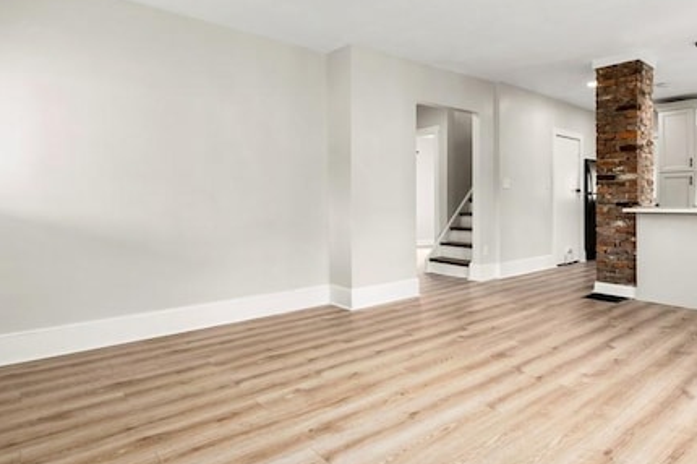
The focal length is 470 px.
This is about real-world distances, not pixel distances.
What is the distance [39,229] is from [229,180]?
4.44 feet

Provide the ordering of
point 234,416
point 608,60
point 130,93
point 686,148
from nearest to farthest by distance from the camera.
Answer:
1. point 234,416
2. point 130,93
3. point 608,60
4. point 686,148

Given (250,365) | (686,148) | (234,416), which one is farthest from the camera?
(686,148)

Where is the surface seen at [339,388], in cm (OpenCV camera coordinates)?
(-3, 88, 268)

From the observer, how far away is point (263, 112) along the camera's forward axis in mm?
4389

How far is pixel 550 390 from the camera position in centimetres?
246

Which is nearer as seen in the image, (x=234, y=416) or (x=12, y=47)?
(x=234, y=416)

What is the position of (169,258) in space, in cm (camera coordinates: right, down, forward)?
(-139, 21, 396)

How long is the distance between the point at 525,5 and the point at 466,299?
9.31ft

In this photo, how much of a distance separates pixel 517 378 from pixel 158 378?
214 cm

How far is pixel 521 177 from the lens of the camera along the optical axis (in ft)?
20.4

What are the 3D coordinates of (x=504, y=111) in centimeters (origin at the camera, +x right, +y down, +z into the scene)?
(208, -160, 595)

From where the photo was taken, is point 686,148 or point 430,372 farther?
point 686,148

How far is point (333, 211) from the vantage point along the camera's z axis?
4788 mm

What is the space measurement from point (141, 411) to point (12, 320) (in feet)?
4.78

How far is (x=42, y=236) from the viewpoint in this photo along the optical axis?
137 inches

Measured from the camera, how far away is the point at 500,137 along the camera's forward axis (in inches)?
232

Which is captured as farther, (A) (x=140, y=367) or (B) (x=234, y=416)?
(A) (x=140, y=367)

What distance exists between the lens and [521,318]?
13.0 feet

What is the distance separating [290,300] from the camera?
460cm

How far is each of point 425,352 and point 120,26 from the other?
10.7 feet

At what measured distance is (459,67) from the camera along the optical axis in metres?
5.19

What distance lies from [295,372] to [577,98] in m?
5.89
